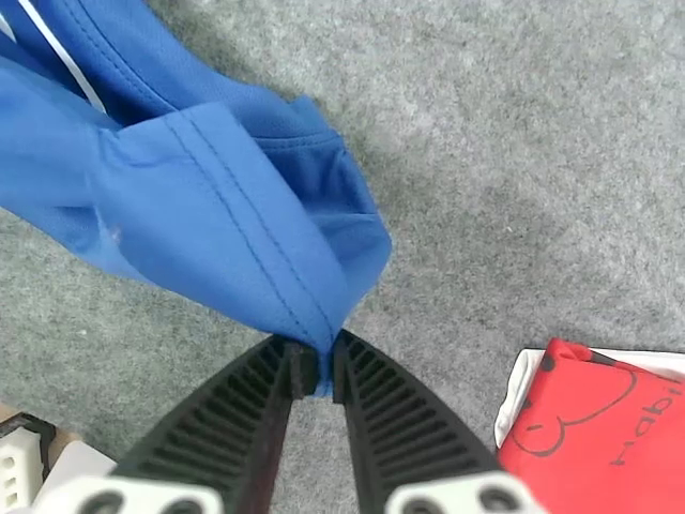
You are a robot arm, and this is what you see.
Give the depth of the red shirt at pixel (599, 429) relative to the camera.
25.3 cm
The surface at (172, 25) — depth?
20.1 cm
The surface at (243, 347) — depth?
23.2 cm
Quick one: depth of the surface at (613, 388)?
25.0 cm
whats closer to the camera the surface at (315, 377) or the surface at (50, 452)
the surface at (315, 377)
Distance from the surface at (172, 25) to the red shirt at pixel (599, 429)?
28.1 cm
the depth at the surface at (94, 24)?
17.2 cm
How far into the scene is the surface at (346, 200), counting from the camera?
20.7 cm
